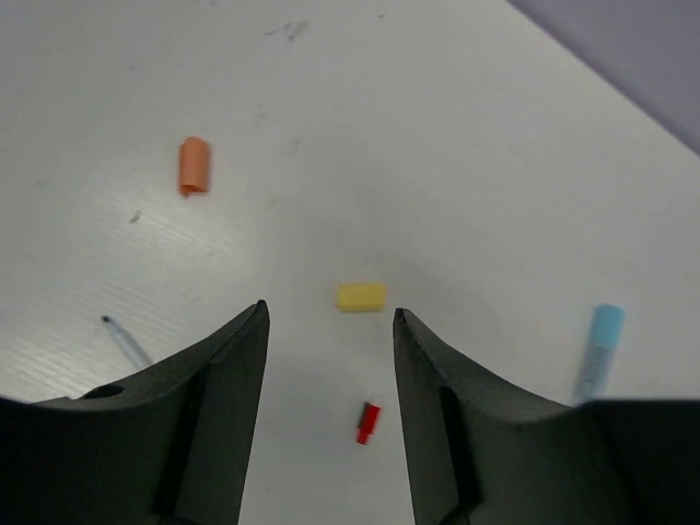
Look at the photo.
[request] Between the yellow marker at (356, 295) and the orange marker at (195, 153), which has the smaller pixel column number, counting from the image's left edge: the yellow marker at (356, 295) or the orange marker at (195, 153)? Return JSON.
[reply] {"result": "the orange marker"}
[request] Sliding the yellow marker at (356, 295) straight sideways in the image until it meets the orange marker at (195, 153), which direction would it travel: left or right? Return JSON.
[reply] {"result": "left"}
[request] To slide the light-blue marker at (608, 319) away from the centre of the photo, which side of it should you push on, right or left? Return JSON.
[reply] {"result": "left"}
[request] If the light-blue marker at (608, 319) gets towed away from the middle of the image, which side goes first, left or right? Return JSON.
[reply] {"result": "right"}
